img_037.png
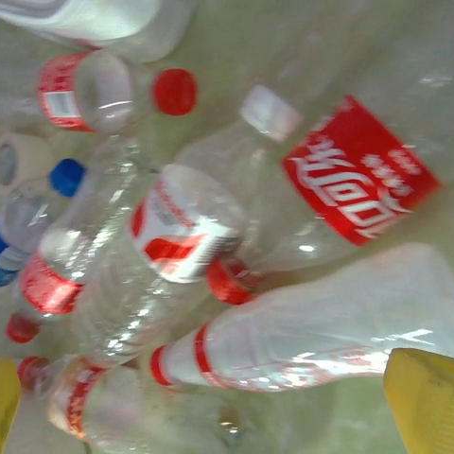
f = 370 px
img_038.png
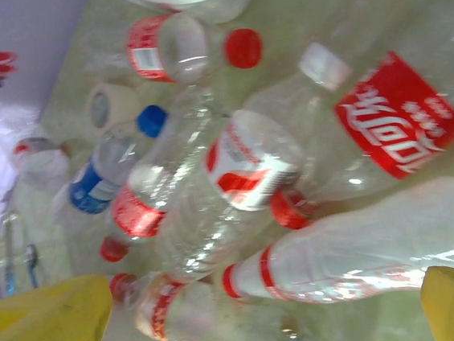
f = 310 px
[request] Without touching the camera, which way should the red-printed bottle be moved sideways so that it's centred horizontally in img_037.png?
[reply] Left
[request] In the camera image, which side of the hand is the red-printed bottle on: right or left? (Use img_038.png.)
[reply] Right
